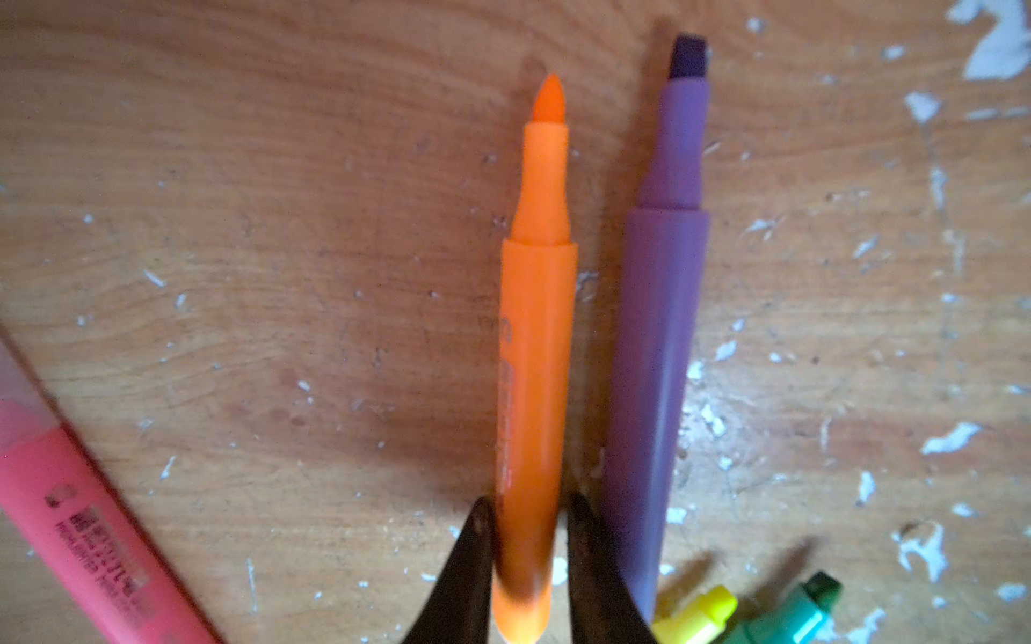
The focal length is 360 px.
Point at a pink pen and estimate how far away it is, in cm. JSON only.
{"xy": [123, 611], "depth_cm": 10.4}
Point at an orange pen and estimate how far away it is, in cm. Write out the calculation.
Pixel: (524, 410)
Edge pixels: (500, 358), (569, 360)
Size in the image = √((569 − 500)² + (360 − 358)²) = 69 px
Actual size ≈ 1.4 cm
Distance from the camera = focal length × actual size / size in the image = 360 × 1.4 / 69 = 7.3 cm
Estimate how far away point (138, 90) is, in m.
0.07
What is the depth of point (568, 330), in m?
0.07
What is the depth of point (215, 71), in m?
0.07
